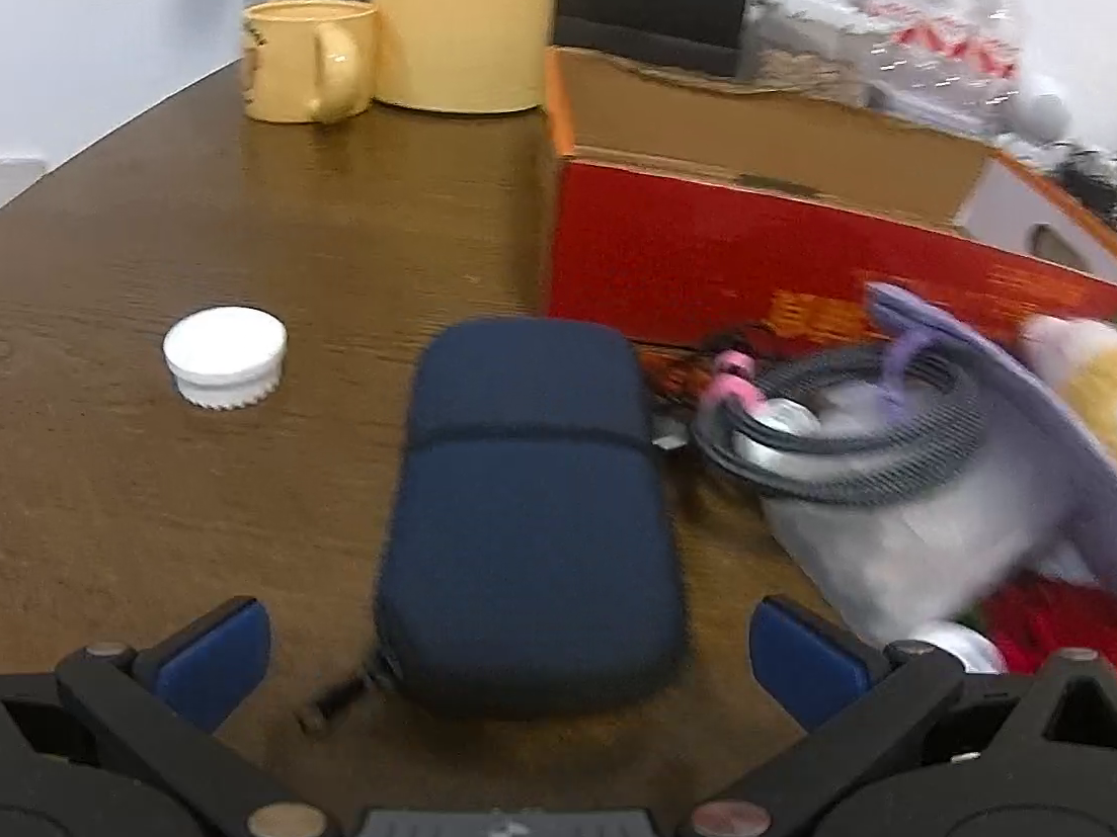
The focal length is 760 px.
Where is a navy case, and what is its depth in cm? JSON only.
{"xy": [533, 510], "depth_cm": 18.1}
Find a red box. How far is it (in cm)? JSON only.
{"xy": [730, 247], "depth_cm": 26.2}
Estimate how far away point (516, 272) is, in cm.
32.9
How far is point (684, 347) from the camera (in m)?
0.296
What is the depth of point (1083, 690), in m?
0.074
